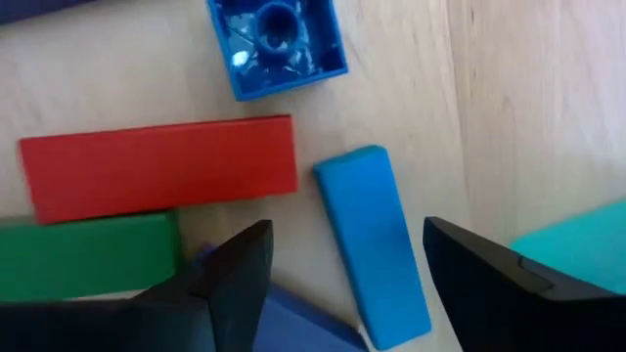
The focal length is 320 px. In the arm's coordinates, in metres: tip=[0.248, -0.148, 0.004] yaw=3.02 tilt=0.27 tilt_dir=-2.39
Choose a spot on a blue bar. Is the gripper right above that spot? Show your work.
Blue bar: pixel (377, 244)
Spot straight below the gripper: (345, 231)
Error right in the image ≈ 0.011 m
Error up in the image ≈ -0.005 m
Image right, in the arm's axes = (cos(yaw), sin(yaw)) = (cos(3.02), sin(3.02)) = (-0.993, 0.121)
Image up, in the arm's axes = (-sin(yaw), cos(yaw)) = (-0.121, -0.993)
Move = error right · image right + error up · image up = 0.011 · (-0.993, 0.121) + (-0.005) · (-0.121, -0.993) = (-0.010, 0.006) m
New position = tip + move = (0.248, -0.148) + (-0.010, 0.006) = (0.238, -0.142) m
Distance to move = √((-0.010)² + 0.006²) = 0.012 m
Lined up (within 0.02 m)? 0.012 < 0.02, so yes
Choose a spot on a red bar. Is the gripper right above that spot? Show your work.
Red bar: pixel (156, 181)
Spot straight below the gripper: (345, 231)
Error right in the image ≈ -0.059 m
Error up in the image ≈ 0.019 m
Image right, in the arm's axes = (cos(yaw), sin(yaw)) = (cos(3.02), sin(3.02)) = (-0.993, 0.121)
Image up, in the arm's axes = (-sin(yaw), cos(yaw)) = (-0.121, -0.993)
Move = error right · image right + error up · image up = -0.059 · (-0.993, 0.121) + 0.019 · (-0.121, -0.993) = (0.056, -0.026) m
New position = tip + move = (0.248, -0.148) + (0.056, -0.026) = (0.304, -0.174) m
Distance to move = √(0.056² + (-0.026)²) = 0.062 m
Lined up (within 0.02 m)? 0.062 ≥ 0.02, so no
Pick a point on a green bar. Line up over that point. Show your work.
Green bar: pixel (88, 254)
Spot straight below the gripper: (345, 231)
Error right in the image ≈ -0.079 m
Error up in the image ≈ -0.003 m
Image right, in the arm's axes = (cos(yaw), sin(yaw)) = (cos(3.02), sin(3.02)) = (-0.993, 0.121)
Image up, in the arm's axes = (-sin(yaw), cos(yaw)) = (-0.121, -0.993)
Move = error right · image right + error up · image up = -0.079 · (-0.993, 0.121) + (-0.003) · (-0.121, -0.993) = (0.079, -0.007) m
New position = tip + move = (0.248, -0.148) + (0.079, -0.007) = (0.327, -0.155) m
Distance to move = √(0.079² + (-0.007)²) = 0.079 m
Lined up already (within 0.02 m)? 0.079 ≥ 0.02, so no
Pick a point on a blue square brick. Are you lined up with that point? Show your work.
Blue square brick: pixel (277, 44)
Spot straight below the gripper: (345, 231)
Error right in the image ≈ -0.023 m
Error up in the image ≈ 0.058 m
Image right, in the arm's axes = (cos(yaw), sin(yaw)) = (cos(3.02), sin(3.02)) = (-0.993, 0.121)
Image up, in the arm's axes = (-sin(yaw), cos(yaw)) = (-0.121, -0.993)
Move = error right · image right + error up · image up = -0.023 · (-0.993, 0.121) + 0.058 · (-0.121, -0.993) = (0.016, -0.060) m
New position = tip + move = (0.248, -0.148) + (0.016, -0.060) = (0.264, -0.208) m
Distance to move = √(0.016² + (-0.060)²) = 0.062 m
Lined up (within 0.02 m)? 0.062 ≥ 0.02, so no
